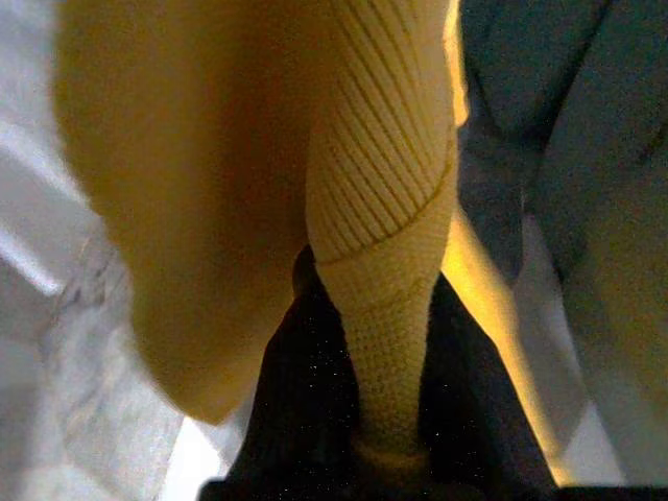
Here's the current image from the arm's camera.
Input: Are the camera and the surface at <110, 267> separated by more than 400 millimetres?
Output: Yes
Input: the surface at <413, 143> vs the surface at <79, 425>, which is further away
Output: surface at <79, 425>
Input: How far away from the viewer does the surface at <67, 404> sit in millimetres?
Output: 665
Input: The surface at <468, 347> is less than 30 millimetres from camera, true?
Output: No
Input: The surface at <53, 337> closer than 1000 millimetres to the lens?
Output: Yes
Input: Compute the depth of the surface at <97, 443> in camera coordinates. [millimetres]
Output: 636
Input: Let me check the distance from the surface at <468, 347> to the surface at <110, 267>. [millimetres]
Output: 814
